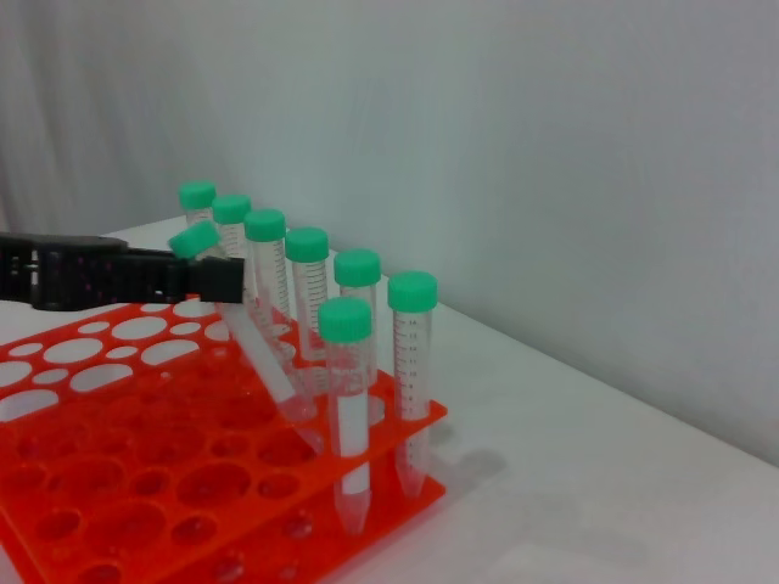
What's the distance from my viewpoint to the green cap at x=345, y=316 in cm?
28
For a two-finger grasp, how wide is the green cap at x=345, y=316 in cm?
2
